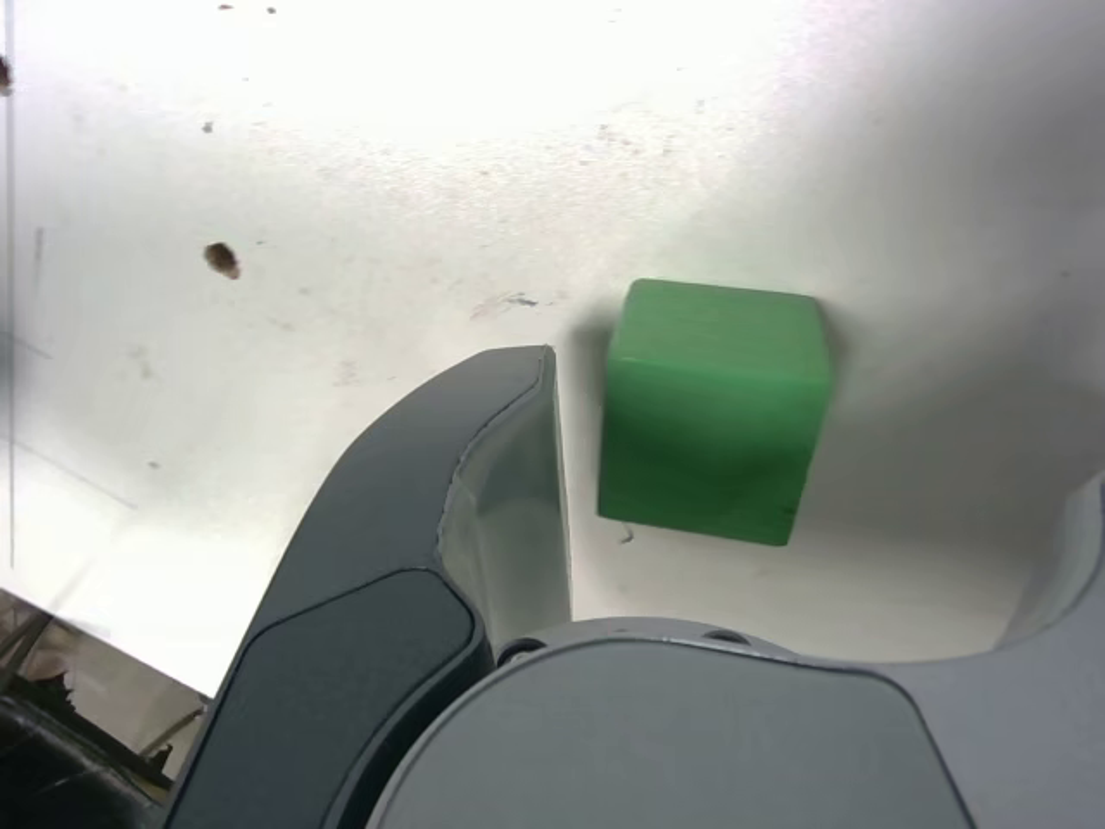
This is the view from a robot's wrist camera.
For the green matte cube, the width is 0.04 m.
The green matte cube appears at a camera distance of 0.12 m.
